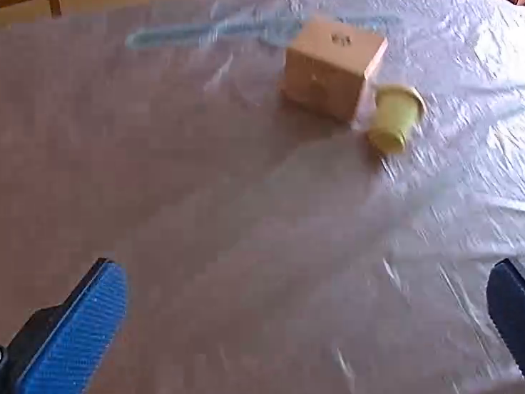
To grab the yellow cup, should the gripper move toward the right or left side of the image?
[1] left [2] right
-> 2
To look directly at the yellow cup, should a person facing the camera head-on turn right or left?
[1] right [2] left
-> 2
